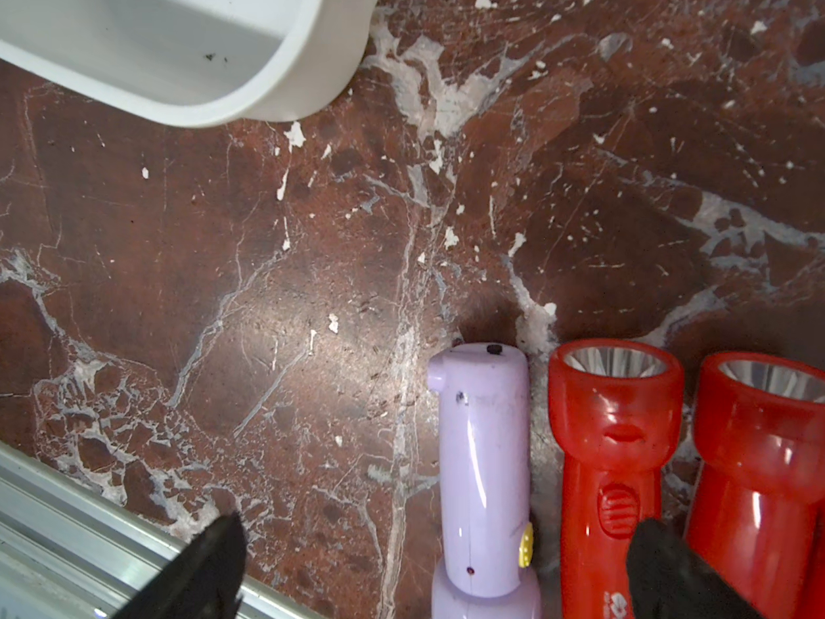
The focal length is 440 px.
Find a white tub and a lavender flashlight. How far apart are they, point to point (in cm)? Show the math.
White tub: pixel (190, 2), depth: about 19.9 cm
Lavender flashlight: pixel (488, 607), depth: about 17.4 cm
Offset in the image plane: about 26.9 cm
Depth offset = 19.9 - 17.4 = 2.5 cm
Total distance = sqrt(offset in the image plane^2 + depth offset^2) = sqrt(26.9^2 + 2.5^2) = 27.0 cm
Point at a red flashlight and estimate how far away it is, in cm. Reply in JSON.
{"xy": [615, 383], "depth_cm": 14.6}
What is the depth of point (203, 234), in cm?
21.8
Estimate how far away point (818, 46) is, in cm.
15.5
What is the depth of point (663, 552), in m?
0.081
